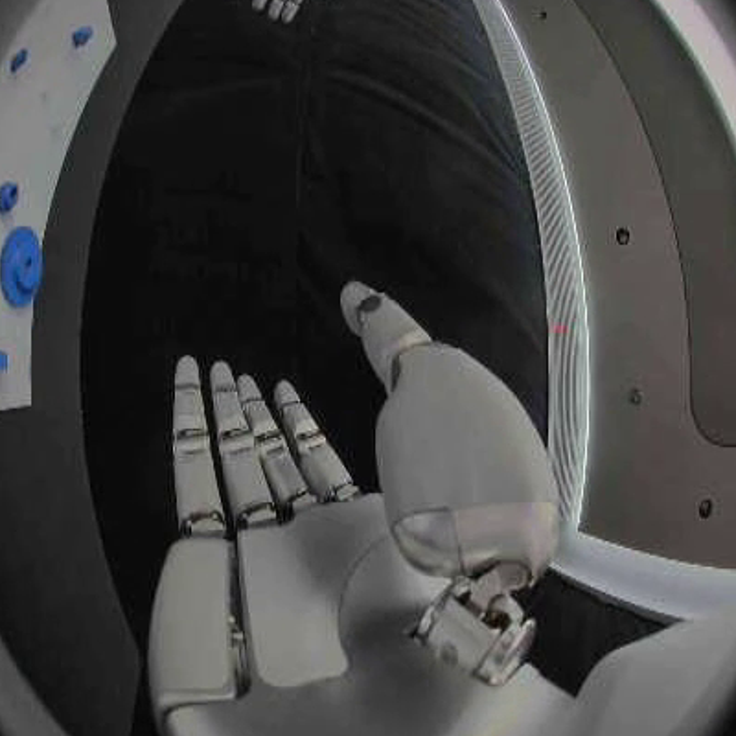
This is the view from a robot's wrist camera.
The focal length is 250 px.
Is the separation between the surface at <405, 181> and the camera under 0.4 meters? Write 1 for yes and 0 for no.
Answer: 0
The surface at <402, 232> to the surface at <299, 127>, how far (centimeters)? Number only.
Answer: 40.1
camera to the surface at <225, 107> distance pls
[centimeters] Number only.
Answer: 49.2
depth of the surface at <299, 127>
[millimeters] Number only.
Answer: 572
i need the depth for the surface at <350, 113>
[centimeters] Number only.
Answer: 63.3
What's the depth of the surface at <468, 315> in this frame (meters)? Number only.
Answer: 0.746
